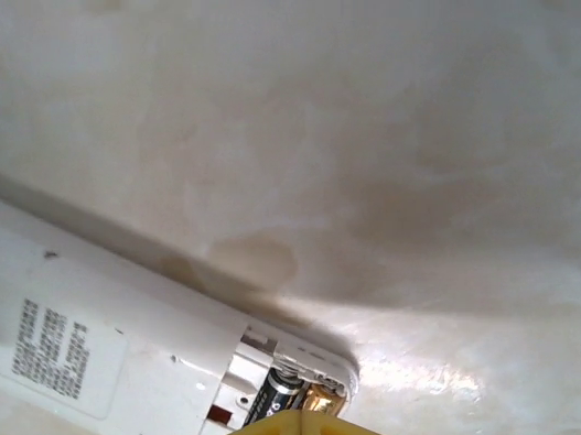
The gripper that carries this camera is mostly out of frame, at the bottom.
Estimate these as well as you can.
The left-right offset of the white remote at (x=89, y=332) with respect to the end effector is 6 centimetres left.
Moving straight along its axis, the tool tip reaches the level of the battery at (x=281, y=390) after 2 centimetres.
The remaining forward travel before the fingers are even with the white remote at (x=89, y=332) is 3 centimetres.
